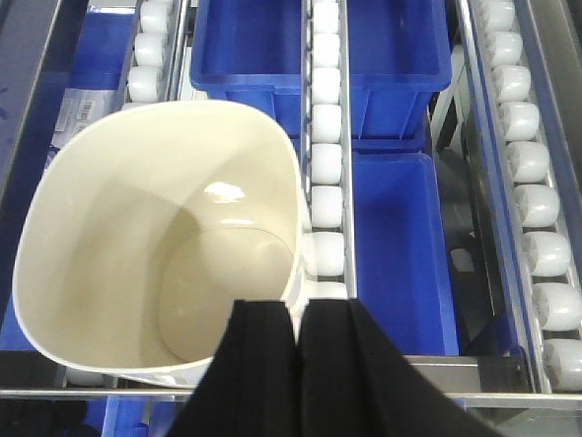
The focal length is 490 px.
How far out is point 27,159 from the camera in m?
0.338

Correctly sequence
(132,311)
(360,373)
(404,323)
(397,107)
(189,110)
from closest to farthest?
(360,373)
(189,110)
(132,311)
(397,107)
(404,323)

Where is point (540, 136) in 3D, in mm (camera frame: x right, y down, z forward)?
(189, -62, 372)

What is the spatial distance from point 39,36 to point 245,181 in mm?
201

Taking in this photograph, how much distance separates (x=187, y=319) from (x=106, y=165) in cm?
13.3

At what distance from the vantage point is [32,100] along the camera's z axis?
0.343 metres

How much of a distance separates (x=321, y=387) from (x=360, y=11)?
92.4cm

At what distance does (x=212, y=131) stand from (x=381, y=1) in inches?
29.47

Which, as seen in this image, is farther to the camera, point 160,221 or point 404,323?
point 404,323

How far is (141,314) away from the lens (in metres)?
0.312

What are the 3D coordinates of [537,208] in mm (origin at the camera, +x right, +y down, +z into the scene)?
(169, -7, 338)

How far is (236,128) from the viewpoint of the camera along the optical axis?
0.854 ft

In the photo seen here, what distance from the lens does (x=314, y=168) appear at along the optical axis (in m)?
0.359

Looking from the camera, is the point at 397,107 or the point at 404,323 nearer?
the point at 397,107

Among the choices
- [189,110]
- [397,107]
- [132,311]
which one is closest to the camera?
[189,110]

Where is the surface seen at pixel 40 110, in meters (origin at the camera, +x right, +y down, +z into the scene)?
(-0.179, -0.077, 0.352)

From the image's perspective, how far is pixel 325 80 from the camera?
379mm

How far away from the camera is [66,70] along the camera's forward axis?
384 millimetres

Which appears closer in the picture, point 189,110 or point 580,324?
point 189,110

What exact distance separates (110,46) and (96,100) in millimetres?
105

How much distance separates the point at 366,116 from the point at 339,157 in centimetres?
37.0

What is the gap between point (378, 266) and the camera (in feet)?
2.944

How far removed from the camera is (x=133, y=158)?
0.906 feet
